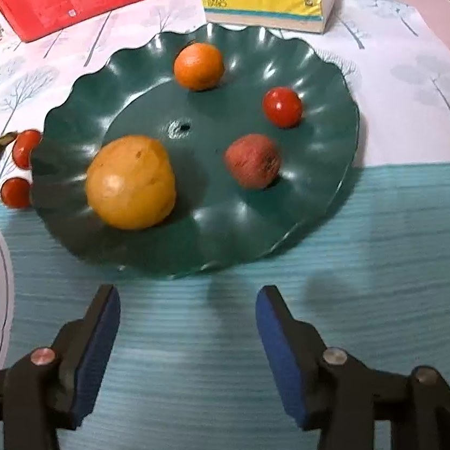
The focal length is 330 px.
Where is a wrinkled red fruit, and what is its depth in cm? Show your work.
Location: (253, 160)
Edges: (238, 139), (271, 183)
Size in the image = √((271 − 238)² + (183 − 139)²) = 55 px
True size ≈ 3.2 cm
Distance = focal length × true size ÷ size in the image = 330 × 3.2 ÷ 55 = 19.2 cm
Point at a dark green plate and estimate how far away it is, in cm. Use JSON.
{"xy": [217, 226], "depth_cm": 19.0}
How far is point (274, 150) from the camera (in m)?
0.184
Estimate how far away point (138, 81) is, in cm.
28.8
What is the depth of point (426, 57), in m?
0.239
